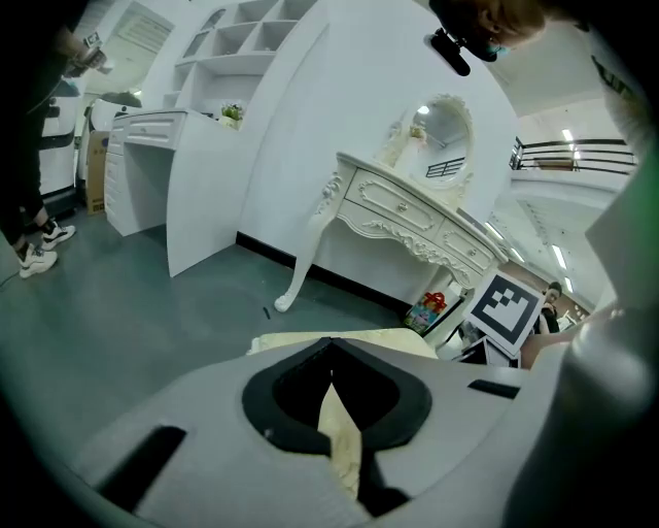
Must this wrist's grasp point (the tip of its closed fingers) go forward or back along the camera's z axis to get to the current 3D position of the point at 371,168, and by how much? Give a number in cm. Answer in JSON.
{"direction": "forward", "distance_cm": 36.8}

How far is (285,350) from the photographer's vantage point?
0.086m

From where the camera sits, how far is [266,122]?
29.39 inches

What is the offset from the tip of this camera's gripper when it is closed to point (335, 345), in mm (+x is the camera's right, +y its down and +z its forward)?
(-4, 2, -16)

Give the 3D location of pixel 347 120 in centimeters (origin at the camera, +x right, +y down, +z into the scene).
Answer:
(11.0, -86.1, 75.7)

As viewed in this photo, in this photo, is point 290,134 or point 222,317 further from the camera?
point 290,134

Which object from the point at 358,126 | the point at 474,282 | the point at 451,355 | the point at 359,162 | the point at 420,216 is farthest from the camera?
the point at 451,355

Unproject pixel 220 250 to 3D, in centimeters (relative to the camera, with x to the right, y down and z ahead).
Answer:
(-75.8, -7.5, 95.6)

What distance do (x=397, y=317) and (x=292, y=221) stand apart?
1.089m

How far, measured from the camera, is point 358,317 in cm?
97.7

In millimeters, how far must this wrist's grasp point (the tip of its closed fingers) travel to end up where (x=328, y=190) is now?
526

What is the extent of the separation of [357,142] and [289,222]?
677 mm

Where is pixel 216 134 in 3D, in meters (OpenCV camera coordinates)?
(-0.509, -0.570, 0.492)

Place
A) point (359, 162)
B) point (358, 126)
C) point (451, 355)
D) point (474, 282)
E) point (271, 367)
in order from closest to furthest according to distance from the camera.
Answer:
point (271, 367)
point (359, 162)
point (474, 282)
point (358, 126)
point (451, 355)

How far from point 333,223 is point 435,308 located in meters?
0.918

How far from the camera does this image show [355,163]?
48.5cm

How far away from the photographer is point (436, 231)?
0.564 meters

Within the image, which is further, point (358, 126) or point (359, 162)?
point (358, 126)

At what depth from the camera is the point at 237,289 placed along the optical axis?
755 mm

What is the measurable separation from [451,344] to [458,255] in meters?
1.074

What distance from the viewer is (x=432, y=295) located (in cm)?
92.4

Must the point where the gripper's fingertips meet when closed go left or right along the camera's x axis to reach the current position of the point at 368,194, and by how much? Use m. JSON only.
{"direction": "right", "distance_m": 0.128}

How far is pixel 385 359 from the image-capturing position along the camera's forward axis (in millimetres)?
74

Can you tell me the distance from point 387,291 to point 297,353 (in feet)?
3.984

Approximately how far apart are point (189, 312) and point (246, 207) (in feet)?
2.580

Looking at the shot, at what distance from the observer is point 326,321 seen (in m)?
0.832
